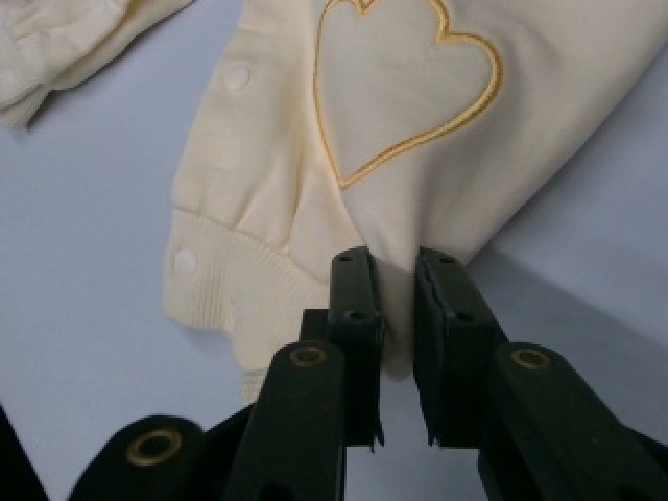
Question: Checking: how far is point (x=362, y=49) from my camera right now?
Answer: Looks like 123 mm.

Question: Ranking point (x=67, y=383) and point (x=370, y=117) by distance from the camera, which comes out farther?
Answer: Point (x=67, y=383) is the farther one.

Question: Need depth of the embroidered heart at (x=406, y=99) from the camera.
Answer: Looks like 106 mm.

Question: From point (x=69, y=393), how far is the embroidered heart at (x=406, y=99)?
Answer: About 167 mm apart.

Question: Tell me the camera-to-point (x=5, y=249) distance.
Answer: The depth is 218 mm.

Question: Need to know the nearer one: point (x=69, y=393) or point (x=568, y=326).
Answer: Point (x=568, y=326) is closer.

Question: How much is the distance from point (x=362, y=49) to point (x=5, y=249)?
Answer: Around 197 mm, point to point.

